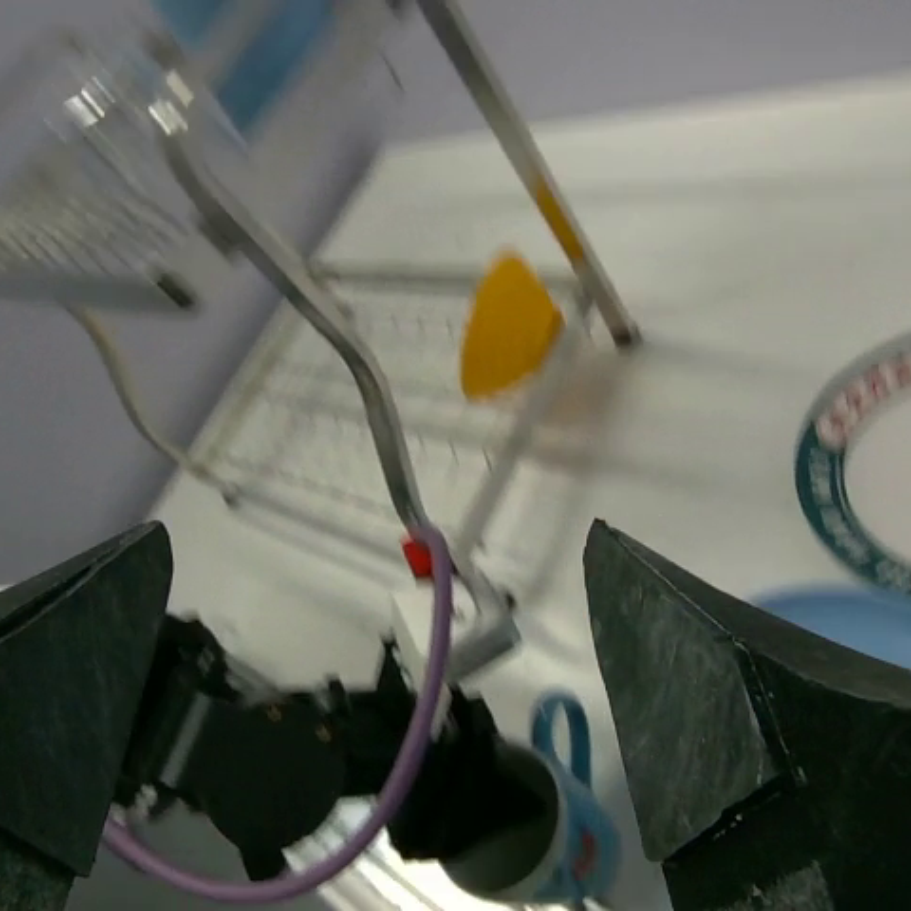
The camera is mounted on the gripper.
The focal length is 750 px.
A card covers exactly one half of the image, right or left. Which half must it be if the part of the blue plate @ <889, 627> is showing? Format: JSON
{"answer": "left"}
Could a small rightward step, from the camera's view, help line the gripper up with the mug @ <560, 858>? Format: JSON
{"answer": "yes"}
